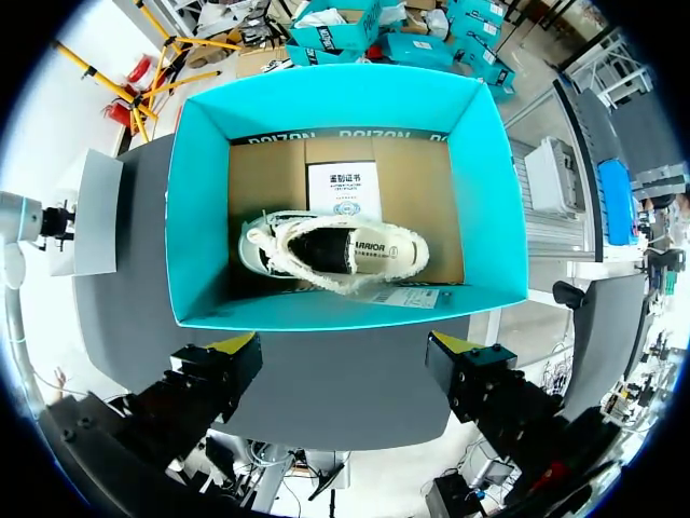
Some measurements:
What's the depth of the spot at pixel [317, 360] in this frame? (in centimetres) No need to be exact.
Roughly 35 centimetres.
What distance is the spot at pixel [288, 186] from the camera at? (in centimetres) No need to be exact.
Roughly 34 centimetres.
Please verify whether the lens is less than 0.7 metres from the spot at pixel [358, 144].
Yep.
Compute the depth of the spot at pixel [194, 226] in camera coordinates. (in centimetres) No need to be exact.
Roughly 24 centimetres.
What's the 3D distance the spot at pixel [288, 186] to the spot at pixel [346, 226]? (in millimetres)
Roughly 144 millimetres.
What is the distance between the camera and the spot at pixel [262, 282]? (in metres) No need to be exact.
Roughly 0.34 metres.
